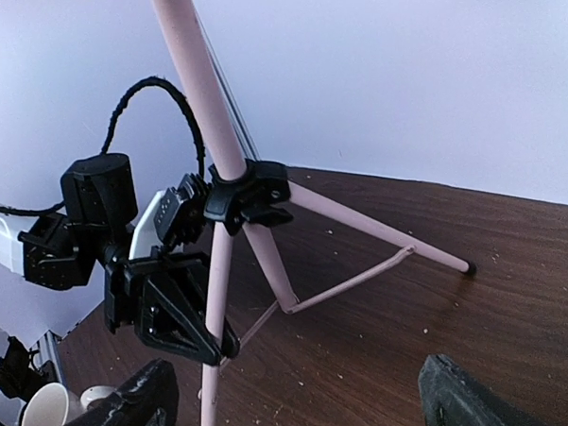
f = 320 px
Operator: What's the camera depth reading for pixel [55, 67] in inches? A rough figure will do.
Robot: 20 in
Operator: Compare the depth of pixel [351, 143] and pixel [205, 384]; which is closer to the camera?
Robot: pixel [205, 384]
Operator: is the camera less than 9 in away from pixel [348, 73]
Yes or no?
Robot: no
Operator: Range to pixel [59, 127] in inches? A rough figure will do.
Robot: 22 in
Operator: What's the depth of pixel [532, 110] in this frame in inches? A rough figure will do.
Robot: 14 in
Operator: Tell me if pixel [133, 153] is nearer to the camera than 16 in. Yes or no?
Robot: no
